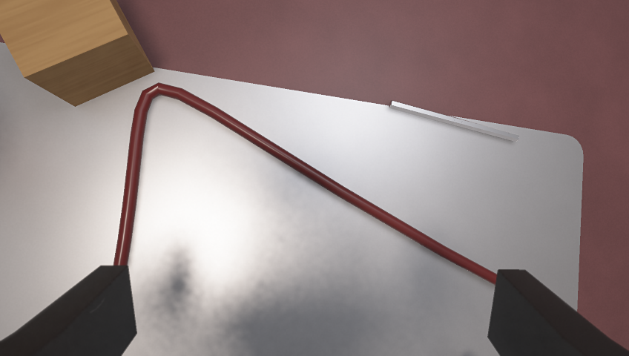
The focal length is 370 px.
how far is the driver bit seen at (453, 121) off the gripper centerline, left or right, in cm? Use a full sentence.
Relative to the jaws, the side-to-side position of the driver bit seen at (453, 121) is 7.5 cm right.
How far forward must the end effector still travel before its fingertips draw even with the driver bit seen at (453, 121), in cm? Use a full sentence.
The fingertips would draw even with the driver bit seen at (453, 121) after a forward move of 10.5 cm.
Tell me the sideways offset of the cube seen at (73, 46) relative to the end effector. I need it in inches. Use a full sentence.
Measured left/right from the fingertips, the cube seen at (73, 46) sits 3.5 in left.
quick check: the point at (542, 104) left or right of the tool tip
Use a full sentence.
Compared with the jaws, the point at (542, 104) is off to the right.
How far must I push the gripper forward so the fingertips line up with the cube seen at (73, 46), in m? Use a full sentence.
Projected onto the approach axis, the distance from the fingertips to the cube seen at (73, 46) comes to 0.049 m.
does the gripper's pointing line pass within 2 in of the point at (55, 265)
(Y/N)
N
